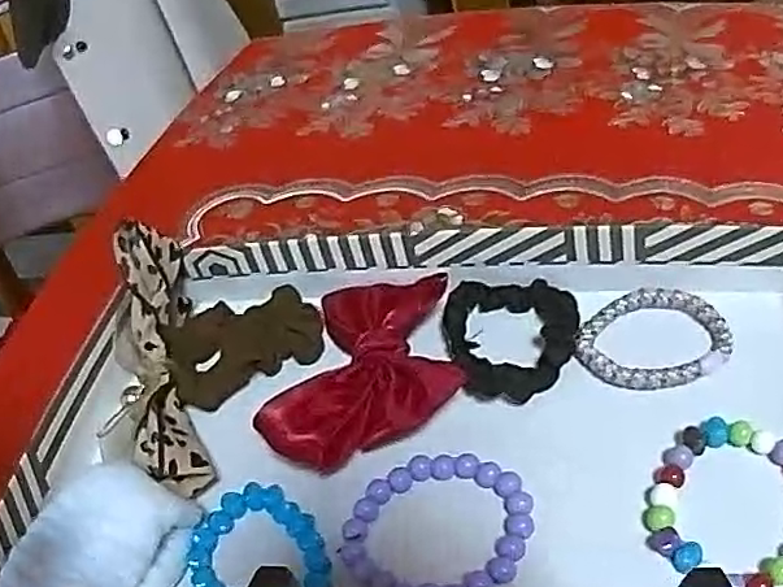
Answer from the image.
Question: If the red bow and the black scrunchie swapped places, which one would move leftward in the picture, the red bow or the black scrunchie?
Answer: The black scrunchie

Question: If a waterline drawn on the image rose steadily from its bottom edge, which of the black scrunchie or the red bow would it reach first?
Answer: The red bow

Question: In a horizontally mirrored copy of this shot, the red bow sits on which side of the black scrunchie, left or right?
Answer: Right

